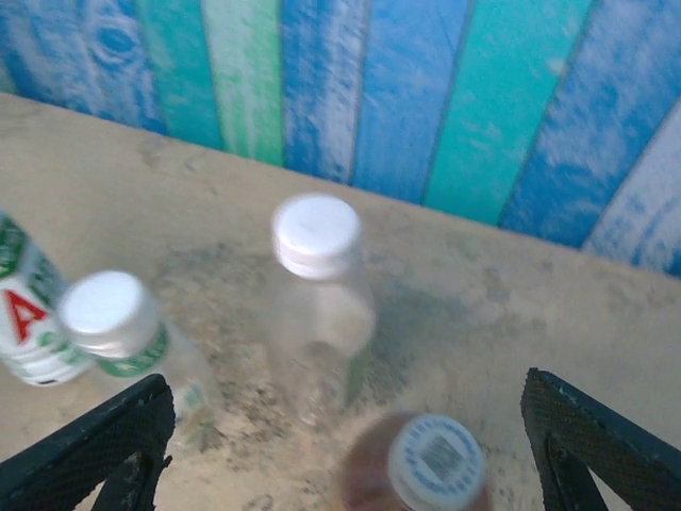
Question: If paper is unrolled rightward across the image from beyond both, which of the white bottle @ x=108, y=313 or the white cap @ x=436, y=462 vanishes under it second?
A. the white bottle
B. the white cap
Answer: B. the white cap

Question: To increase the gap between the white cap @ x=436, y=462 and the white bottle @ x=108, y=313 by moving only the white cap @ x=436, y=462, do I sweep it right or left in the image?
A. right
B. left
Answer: A. right

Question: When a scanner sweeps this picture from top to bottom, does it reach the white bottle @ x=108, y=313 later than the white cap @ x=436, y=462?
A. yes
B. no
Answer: B. no

